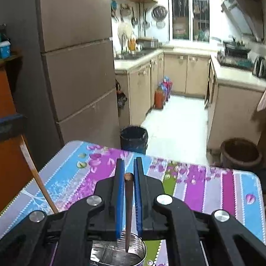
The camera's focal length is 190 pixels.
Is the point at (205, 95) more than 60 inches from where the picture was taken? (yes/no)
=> Yes
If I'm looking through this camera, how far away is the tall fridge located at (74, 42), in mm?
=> 826 millimeters
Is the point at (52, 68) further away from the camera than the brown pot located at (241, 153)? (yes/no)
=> No
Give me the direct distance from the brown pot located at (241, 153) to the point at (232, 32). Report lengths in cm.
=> 224.2 centimeters
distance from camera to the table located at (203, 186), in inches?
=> 21.8 inches
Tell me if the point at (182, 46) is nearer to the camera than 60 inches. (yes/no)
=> No
